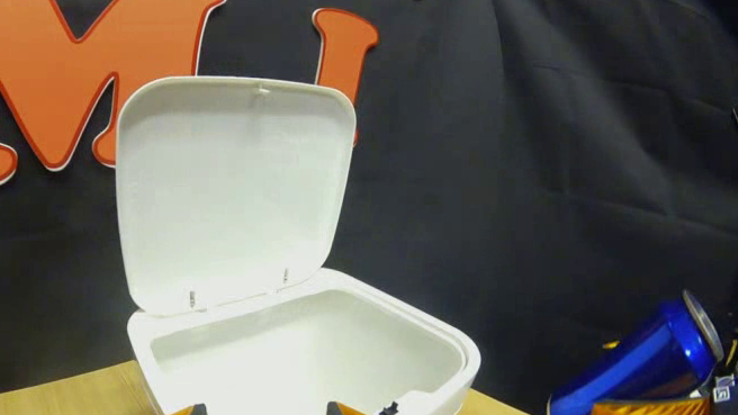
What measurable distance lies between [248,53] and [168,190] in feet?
1.079

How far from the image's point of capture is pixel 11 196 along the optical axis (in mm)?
245

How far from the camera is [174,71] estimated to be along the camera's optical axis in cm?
36.7

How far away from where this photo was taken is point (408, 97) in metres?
0.742

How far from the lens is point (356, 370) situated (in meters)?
0.320

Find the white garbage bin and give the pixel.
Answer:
[307, 386]

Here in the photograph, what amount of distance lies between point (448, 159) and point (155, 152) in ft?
2.176

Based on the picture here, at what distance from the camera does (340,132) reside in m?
0.301

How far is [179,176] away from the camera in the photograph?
208mm

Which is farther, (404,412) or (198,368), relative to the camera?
(198,368)

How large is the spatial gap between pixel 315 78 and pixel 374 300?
1.352 ft

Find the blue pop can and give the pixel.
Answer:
(636,367)

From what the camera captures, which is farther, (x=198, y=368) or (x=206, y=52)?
(x=206, y=52)

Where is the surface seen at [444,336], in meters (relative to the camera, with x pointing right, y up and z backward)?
(0.065, -0.110, -0.263)

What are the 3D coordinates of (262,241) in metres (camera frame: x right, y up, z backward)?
(-0.085, -0.030, -0.279)

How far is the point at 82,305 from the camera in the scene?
0.344 meters

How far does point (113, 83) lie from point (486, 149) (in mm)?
692

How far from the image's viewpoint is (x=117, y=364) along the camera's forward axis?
1.344 ft

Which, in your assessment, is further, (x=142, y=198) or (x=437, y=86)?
(x=437, y=86)
